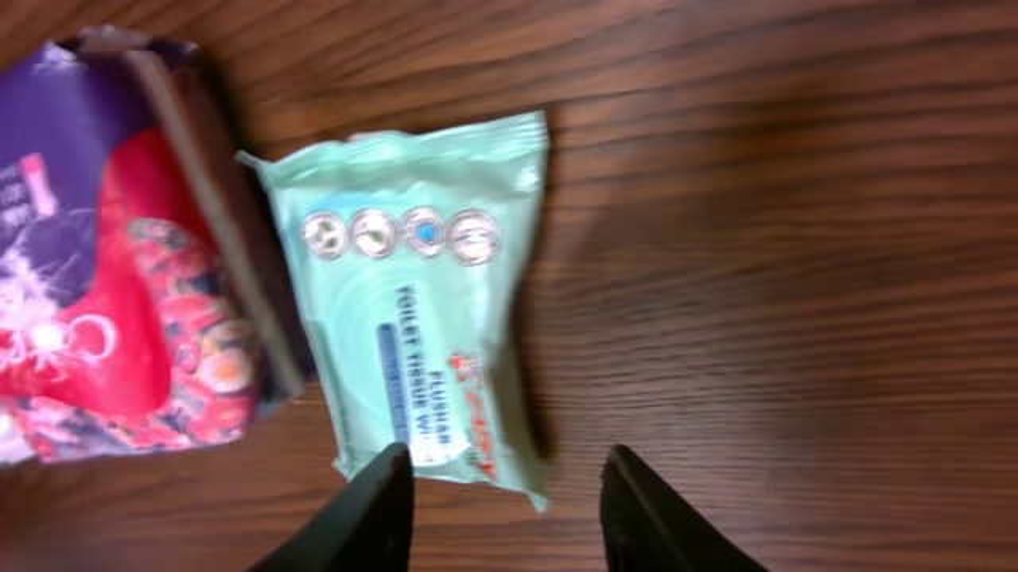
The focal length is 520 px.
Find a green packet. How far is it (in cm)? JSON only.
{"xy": [407, 208], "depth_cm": 13.3}
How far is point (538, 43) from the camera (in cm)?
13.8
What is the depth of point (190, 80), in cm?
15.9
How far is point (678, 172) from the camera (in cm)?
13.8
